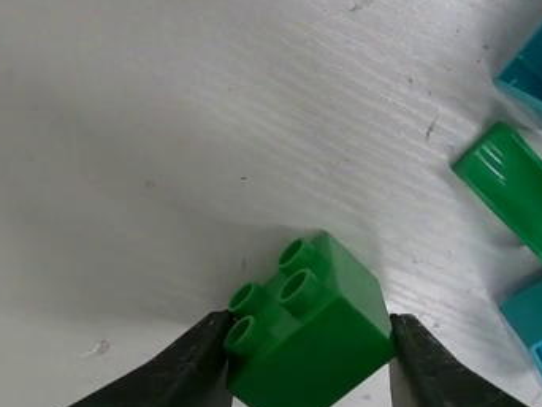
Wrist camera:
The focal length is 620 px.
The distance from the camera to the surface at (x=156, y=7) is 12.6 centimetres.
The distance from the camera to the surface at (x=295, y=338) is 12.5 centimetres.
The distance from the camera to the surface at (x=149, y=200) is 14.1 centimetres.
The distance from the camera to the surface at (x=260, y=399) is 13.1 centimetres.
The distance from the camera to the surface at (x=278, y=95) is 13.4 centimetres.
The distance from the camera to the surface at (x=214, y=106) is 13.4 centimetres.
